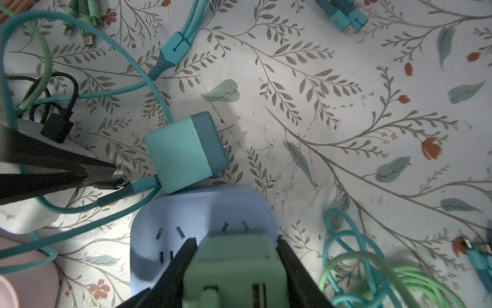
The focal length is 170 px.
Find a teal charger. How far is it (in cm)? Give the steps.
Location: (188, 155)
Edge pixels: (154, 164), (220, 138)
Apparent size = √((220 − 154)² + (164 − 138)²) = 71 px
Real size ≈ 4.5 cm
Depth = focal length × real size ÷ apparent size = 170 × 4.5 ÷ 71 = 10.8 cm
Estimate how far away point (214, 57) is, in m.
0.146
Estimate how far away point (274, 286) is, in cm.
6.6
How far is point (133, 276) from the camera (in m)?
0.112
